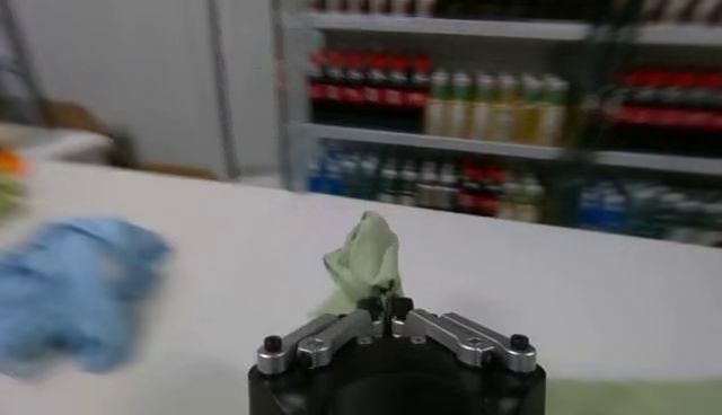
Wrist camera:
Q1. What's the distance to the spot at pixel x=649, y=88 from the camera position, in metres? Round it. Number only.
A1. 1.12

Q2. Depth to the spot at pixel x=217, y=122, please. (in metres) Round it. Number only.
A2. 2.14

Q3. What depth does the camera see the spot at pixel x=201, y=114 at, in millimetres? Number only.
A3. 2136

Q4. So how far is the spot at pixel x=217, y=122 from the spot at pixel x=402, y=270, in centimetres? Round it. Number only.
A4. 197

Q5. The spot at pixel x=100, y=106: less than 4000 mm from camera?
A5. Yep

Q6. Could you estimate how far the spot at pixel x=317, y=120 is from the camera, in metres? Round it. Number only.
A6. 1.35

